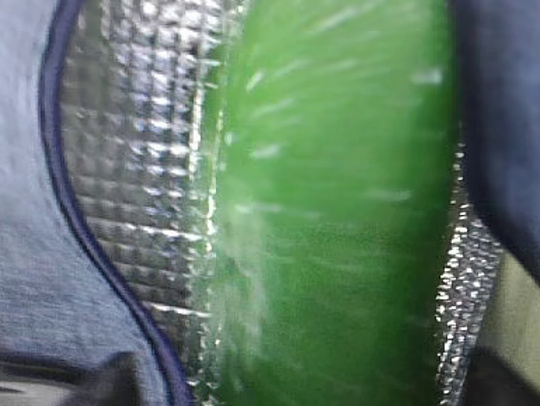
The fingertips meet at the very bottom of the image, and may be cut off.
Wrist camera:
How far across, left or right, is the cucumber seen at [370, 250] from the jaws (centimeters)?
Right 1.1 centimeters
